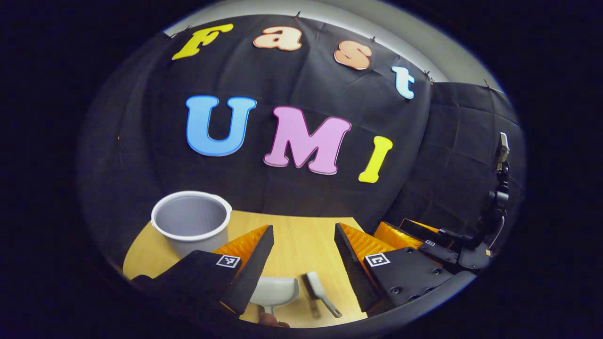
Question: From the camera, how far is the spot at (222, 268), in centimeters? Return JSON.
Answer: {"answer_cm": 6.0}

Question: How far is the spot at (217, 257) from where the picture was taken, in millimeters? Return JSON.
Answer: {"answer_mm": 70}

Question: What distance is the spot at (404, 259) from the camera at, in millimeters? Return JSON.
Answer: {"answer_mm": 61}

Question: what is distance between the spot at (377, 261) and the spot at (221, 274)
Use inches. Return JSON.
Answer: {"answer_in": 3.5}

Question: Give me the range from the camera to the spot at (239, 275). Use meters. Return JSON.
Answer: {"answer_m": 0.064}

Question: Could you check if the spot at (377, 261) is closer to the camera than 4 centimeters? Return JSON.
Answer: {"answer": false}

